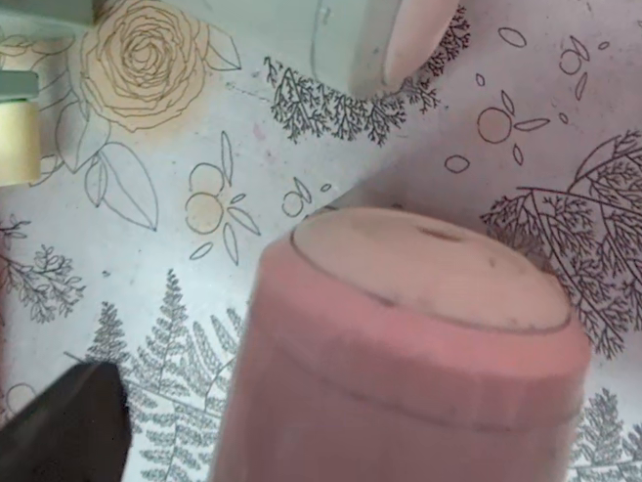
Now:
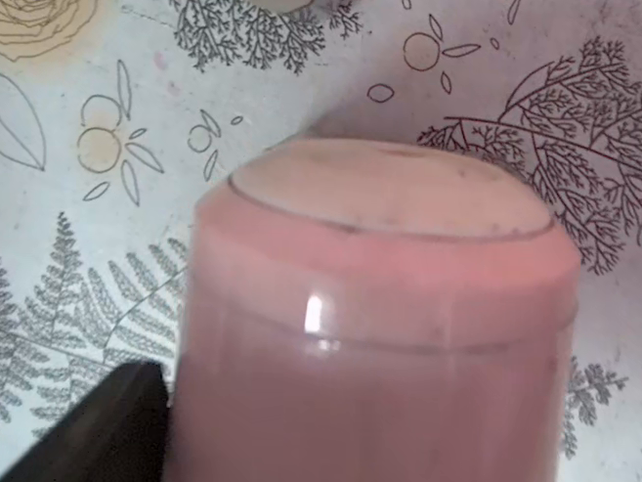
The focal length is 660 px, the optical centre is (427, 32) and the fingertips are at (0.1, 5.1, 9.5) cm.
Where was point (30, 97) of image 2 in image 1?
[146, 164]
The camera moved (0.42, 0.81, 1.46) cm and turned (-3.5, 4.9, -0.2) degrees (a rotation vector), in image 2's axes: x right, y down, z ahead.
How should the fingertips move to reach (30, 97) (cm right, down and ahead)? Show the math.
In image 1: (146, 164)
Lens distortion: small
With the camera's turn undone = (146, 164) rotated by (3.5, -4.9, 0.2) degrees = (80, 126)
Parallax in x = 80 - 30 = 50 px
Pixels from centre = 80 - 427 = -347 px
Depth = (focal length * move right - pixels from centre * move ahead) / parallax = (660 * 0.42 - (-347) * 1.46) / 50 = (277.2 - (-506.62)) / 50 = 783.82 / 50 = 15.7 cm
Right of the camera: about -9.5 cm
Down from the camera: about 1.4 cm
From the fingertips = (right, down, depth) - fingertips = (-9.5, 1.4, 15.7) - (0.1, 5.1, 9.5) = (-9.6, -3.7, 6.2) cm
Between the fingers? no
